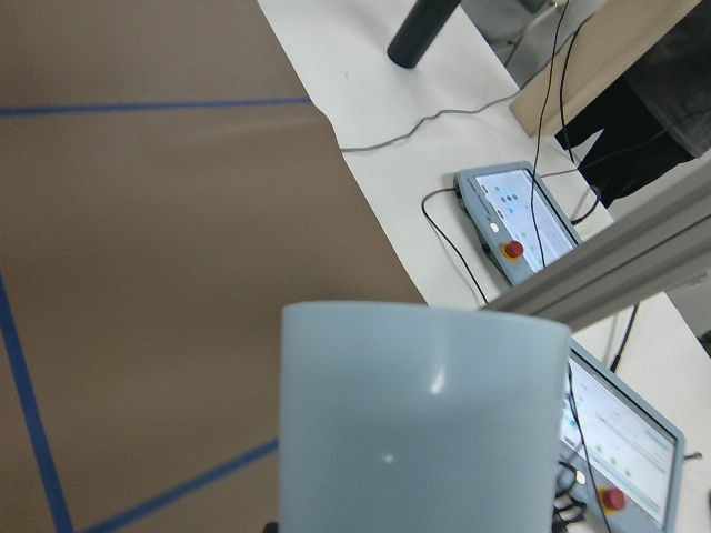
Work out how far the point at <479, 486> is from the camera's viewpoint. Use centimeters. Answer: Around 10.9 cm.
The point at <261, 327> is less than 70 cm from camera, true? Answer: Yes.
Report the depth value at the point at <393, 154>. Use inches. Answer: Its depth is about 33.1 in.
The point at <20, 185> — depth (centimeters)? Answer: Around 43.8 cm.
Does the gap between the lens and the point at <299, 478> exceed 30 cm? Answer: No.
